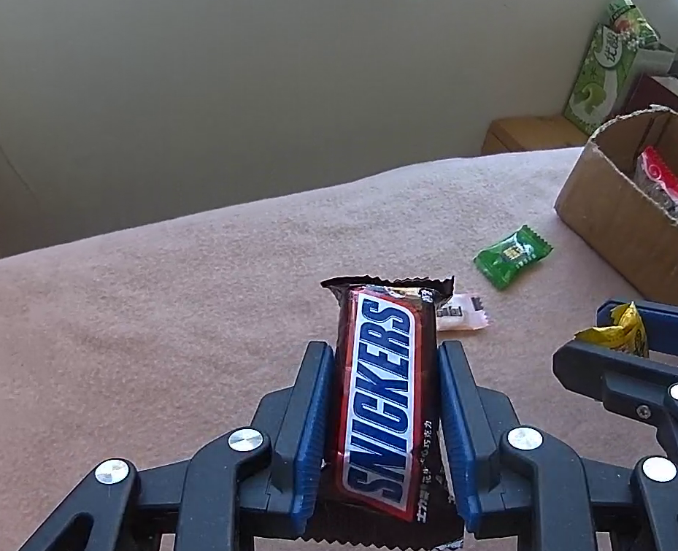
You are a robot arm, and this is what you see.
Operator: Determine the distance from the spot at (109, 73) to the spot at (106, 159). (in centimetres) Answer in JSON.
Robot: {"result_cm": 13.4}
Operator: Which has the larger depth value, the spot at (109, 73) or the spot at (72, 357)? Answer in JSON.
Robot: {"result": "spot at (109, 73)"}
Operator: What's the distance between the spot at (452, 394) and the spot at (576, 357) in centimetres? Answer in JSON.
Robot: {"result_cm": 6.0}
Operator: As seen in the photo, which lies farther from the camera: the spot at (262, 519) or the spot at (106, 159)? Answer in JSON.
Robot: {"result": "spot at (106, 159)"}
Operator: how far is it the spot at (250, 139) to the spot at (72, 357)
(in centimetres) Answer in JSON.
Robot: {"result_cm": 53.5}
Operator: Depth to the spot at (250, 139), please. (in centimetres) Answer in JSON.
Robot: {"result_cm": 66.1}
